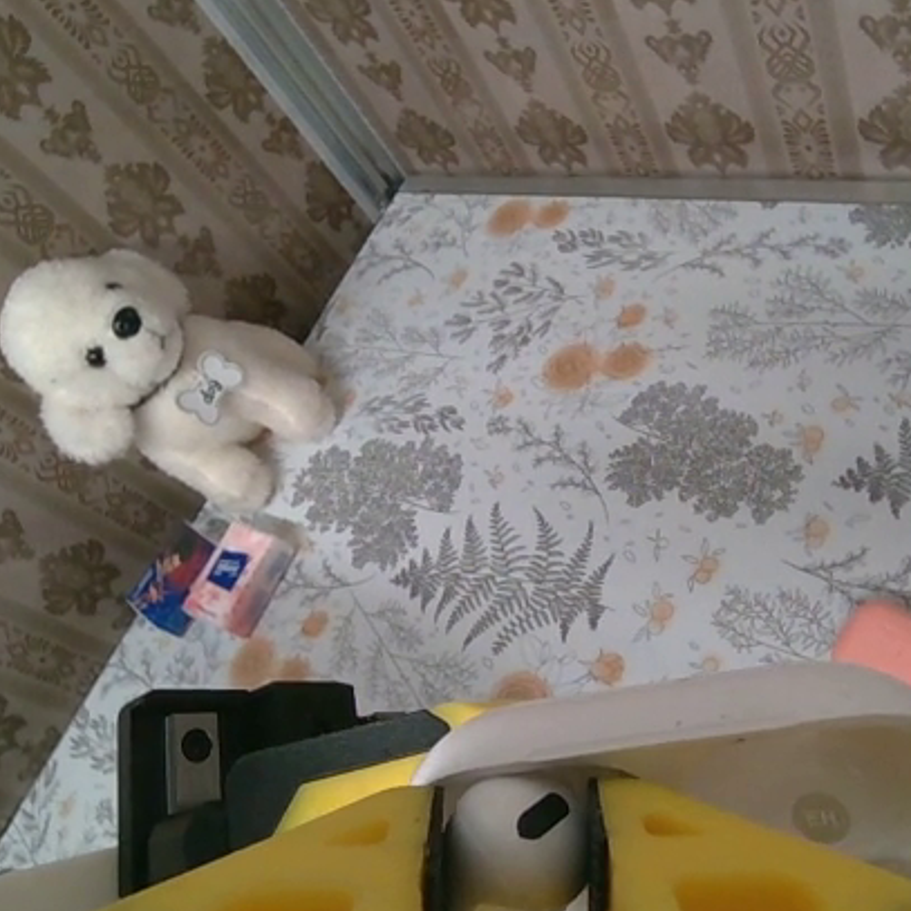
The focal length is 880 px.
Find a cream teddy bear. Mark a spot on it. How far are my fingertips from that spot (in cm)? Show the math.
Where the fingertips would meet: at (514, 824), depth ≈ 9.3 cm
Cream teddy bear: at (130, 370), depth ≈ 59.6 cm
Ahead = object depth - fingertip depth = 59.6 - 9.3 = 50.3 cm
Right of the fingertips ≈ -25.6 cm
Down from the fingertips ≈ -11.9 cm
Straight-line distance = √(ahead² + right² + down²) = √(50.3² + (-25.6)² + (-11.9)²) = 57.7 cm
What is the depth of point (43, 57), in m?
0.618
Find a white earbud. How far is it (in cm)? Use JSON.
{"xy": [520, 827], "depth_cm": 8.6}
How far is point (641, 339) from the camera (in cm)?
59.6
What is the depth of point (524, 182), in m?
0.745
